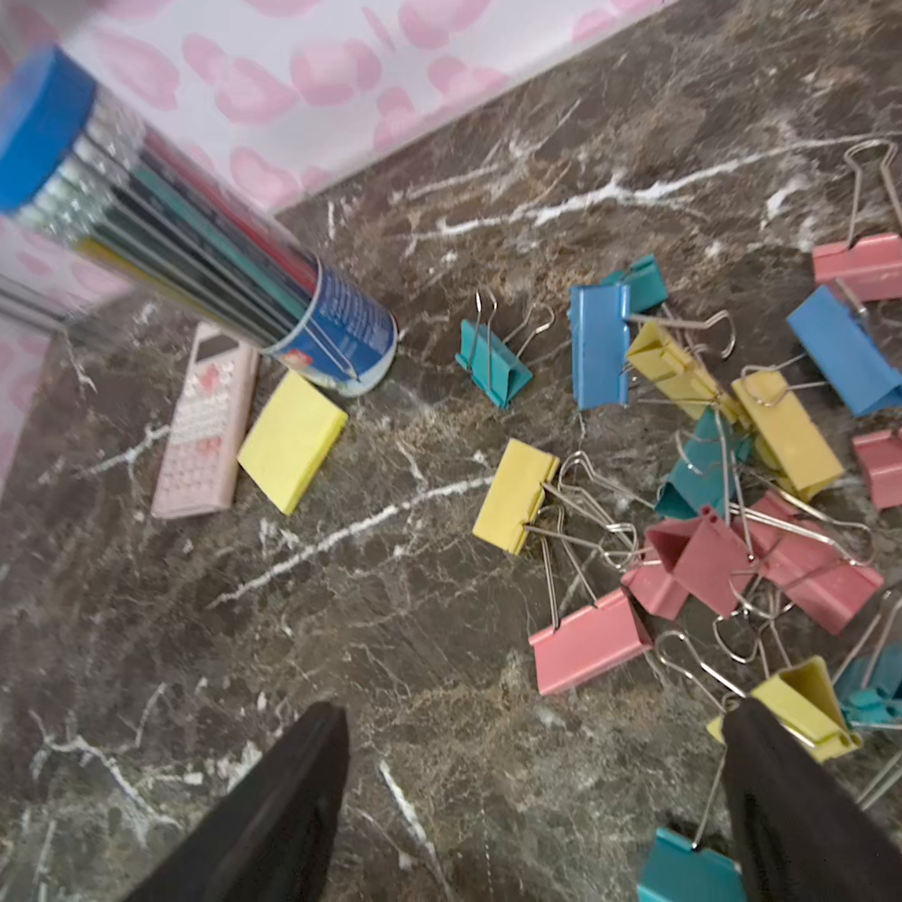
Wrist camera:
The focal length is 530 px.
**Question:** In image terms, which way, left or right, should the gripper shift to go from the yellow clip @ (513,499) over to the blue binder clip @ (833,335)?
**Answer:** right

**Question:** Reading the photo as a north-up map, which of the blue binder clip @ (833,335) or the yellow clip @ (513,499) would you reach first when walking in from its southern edge?
**Answer:** the yellow clip

**Question:** With zero at the image's left edge, would a horizontal ruler reading at the blue binder clip @ (833,335) exceed one at the yellow clip @ (513,499)?
**Answer:** yes

